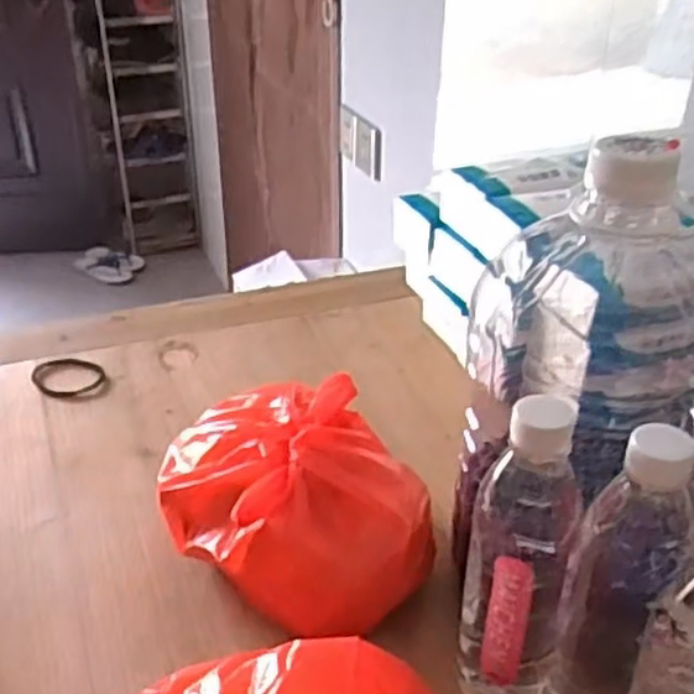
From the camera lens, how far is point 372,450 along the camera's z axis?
645 mm

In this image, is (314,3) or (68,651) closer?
(68,651)

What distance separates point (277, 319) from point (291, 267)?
2.080 ft

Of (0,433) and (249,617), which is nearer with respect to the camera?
(249,617)

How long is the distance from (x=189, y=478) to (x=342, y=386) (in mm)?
134

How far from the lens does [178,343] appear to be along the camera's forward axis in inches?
37.32

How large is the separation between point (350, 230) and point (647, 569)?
1.292m

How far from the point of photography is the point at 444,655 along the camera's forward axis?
61.0 cm

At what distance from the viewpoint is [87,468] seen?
77.3cm

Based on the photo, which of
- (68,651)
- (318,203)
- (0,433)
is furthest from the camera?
(318,203)

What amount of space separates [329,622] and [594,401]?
12.86 inches

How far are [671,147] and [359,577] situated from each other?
1.059 feet

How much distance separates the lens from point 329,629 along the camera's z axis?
594 mm

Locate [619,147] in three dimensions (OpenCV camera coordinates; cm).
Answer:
(14.8, -10.8, 49.3)

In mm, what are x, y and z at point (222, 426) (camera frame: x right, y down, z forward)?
(-96, 61, 677)

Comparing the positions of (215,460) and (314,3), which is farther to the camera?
(314,3)

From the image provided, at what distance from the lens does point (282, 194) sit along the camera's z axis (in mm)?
2026

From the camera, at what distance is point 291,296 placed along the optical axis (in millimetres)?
1046

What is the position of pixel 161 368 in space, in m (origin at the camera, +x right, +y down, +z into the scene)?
(-0.191, 0.022, 0.908)

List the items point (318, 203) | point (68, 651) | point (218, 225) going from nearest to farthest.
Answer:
point (68, 651), point (318, 203), point (218, 225)

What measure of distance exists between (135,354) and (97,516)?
245 millimetres

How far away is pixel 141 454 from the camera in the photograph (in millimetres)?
792

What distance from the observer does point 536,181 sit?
852 millimetres
